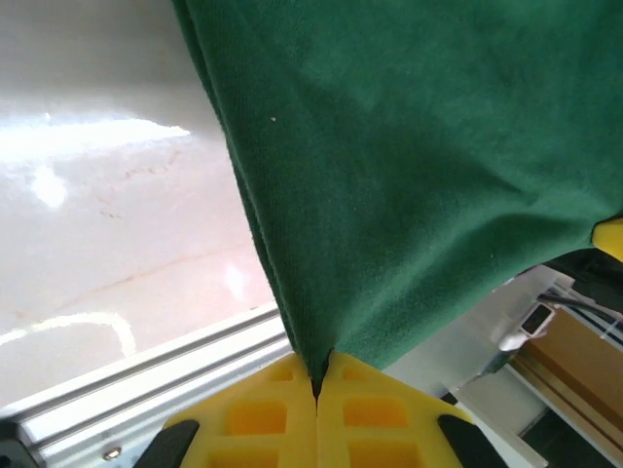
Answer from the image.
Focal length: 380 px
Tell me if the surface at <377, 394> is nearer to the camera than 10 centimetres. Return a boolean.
True
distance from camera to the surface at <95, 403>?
About 20.4 centimetres
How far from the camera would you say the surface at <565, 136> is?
About 22.0 centimetres
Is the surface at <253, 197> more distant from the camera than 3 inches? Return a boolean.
True
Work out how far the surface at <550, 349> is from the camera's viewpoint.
About 107.9 centimetres
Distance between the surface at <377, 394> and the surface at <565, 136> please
About 21.9 centimetres
